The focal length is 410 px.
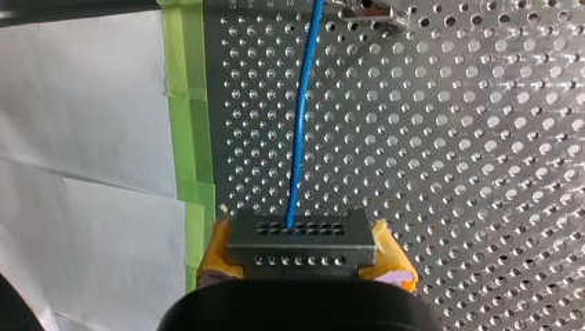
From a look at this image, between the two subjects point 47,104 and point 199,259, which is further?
point 47,104

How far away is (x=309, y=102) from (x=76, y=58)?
300 millimetres

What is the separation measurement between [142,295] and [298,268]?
507 mm

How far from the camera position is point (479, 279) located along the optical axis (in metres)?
0.38

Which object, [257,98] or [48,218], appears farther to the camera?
[48,218]

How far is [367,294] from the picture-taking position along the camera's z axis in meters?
0.08

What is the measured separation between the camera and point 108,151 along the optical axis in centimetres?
51.4

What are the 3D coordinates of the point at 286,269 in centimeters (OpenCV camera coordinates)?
(-0.2, 2.5, 11.3)

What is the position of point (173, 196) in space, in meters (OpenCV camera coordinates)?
(-0.142, 0.023, 0.487)

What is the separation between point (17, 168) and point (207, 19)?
381mm

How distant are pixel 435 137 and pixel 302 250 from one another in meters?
0.28

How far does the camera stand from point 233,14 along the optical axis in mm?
405

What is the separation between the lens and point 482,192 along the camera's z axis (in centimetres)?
36.1

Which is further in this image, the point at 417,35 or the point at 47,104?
the point at 47,104

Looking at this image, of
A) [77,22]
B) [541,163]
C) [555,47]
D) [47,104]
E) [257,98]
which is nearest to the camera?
[555,47]

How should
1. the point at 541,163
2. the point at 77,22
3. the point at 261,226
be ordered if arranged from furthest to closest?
the point at 77,22
the point at 541,163
the point at 261,226

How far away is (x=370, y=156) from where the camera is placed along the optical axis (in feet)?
1.27

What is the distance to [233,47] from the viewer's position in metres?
0.41

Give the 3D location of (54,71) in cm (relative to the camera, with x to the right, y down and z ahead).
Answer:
(-29.8, -13.2, 51.8)

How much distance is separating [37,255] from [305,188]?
46.6cm

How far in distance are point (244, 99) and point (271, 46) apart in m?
0.06

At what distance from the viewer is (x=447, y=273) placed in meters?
0.39

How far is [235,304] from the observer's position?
0.261ft
